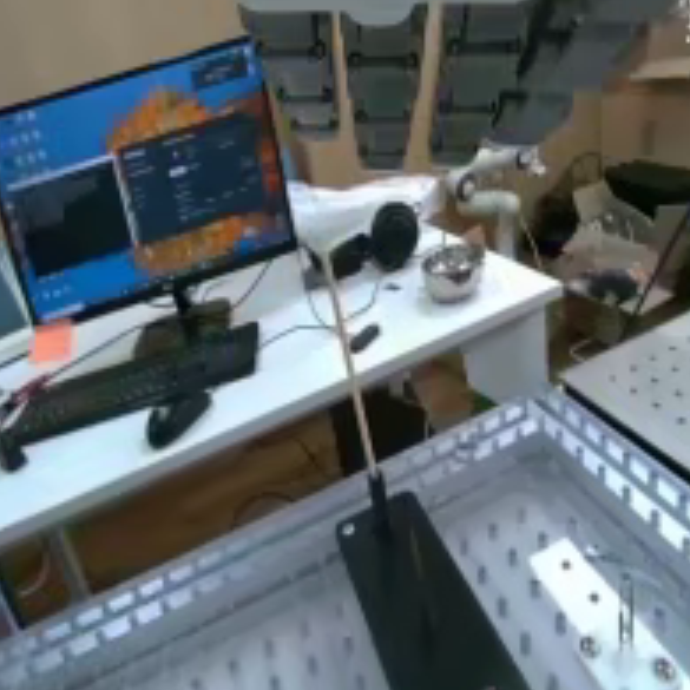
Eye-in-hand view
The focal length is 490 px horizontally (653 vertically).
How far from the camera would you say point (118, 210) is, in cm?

approx. 96.8 centimetres

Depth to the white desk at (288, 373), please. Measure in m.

approx. 0.794 metres

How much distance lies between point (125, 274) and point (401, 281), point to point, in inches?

approx. 22.1 inches

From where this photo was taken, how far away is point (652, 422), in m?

approx. 0.406 metres

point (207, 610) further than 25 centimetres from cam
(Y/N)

Y

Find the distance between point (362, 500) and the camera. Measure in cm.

approx. 42.0 centimetres

